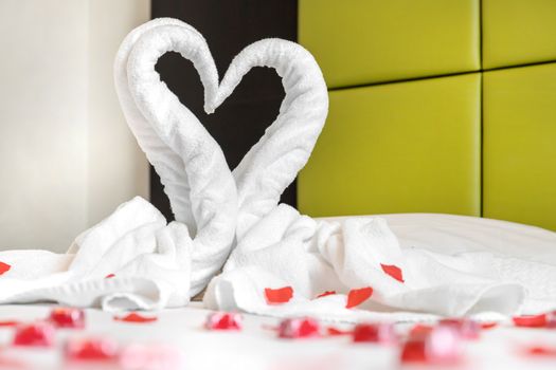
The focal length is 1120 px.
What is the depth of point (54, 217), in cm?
314.3
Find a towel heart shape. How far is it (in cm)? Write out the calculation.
Pixel: (199, 151)
Opposite edges: (182, 22), (246, 229)
Span in pixels = sqrt((246 - 182)^2 + (229 - 22)^2) = 217 px
Real span: about 32.2 cm
Depth = focal length * real span / span in pixels = 1120 * 32.2 / 217 = 166.2 cm
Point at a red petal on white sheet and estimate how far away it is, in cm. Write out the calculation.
Pixel: (136, 318)
Opposite edges: (114, 317), (157, 319)
Span in pixels = sqrt((157 - 114)^2 + (319 - 317)^2) = 43 px
Real span: about 4.9 cm
Depth = focal length * real span / span in pixels = 1120 * 4.9 / 43 = 127.6 cm
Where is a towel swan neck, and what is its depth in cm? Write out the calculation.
Pixel: (179, 140)
Opposite edges: (147, 23), (217, 269)
Span in pixels = sqrt((217 - 147)^2 + (269 - 23)^2) = 256 px
Real span: about 36.8 cm
Depth = focal length * real span / span in pixels = 1120 * 36.8 / 256 = 161.0 cm
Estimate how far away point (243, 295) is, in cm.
137.3
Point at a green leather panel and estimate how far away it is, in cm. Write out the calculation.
Pixel: (397, 150)
Opposite edges: (298, 184), (478, 123)
Span in pixels = sqrt((478 - 298)^2 + (184 - 123)^2) = 190 px
Real span: about 39.1 cm
Depth = focal length * real span / span in pixels = 1120 * 39.1 / 190 = 230.5 cm
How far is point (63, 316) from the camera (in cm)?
122.6
